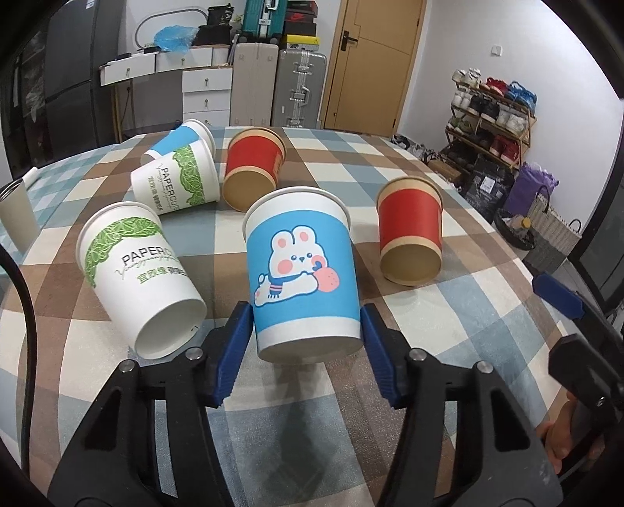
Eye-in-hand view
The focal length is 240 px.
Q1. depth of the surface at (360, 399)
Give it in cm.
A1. 13.4 centimeters

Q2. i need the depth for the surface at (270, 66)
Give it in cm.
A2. 153.1 centimeters

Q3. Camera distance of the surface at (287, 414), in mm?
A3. 121 millimeters

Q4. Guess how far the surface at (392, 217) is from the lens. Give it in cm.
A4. 21.4 centimeters

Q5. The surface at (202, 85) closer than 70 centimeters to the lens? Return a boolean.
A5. false

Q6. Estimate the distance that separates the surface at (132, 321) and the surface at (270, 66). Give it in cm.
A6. 210.2 centimeters

